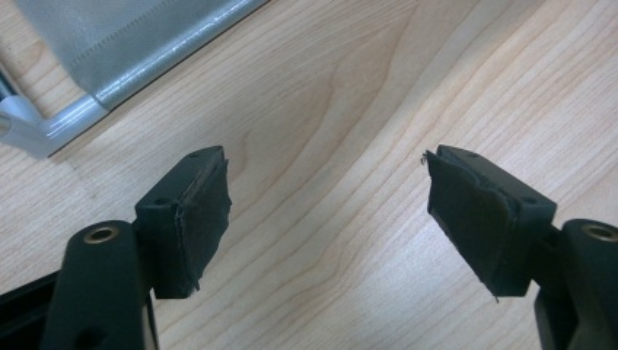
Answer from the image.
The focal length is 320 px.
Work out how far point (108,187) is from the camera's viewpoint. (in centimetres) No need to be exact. 14 cm
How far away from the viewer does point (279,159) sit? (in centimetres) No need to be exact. 15 cm
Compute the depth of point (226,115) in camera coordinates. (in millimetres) 148 mm
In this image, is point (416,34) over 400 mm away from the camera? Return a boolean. false
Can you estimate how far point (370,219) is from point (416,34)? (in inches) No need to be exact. 4 in
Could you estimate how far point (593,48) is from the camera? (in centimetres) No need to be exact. 16 cm
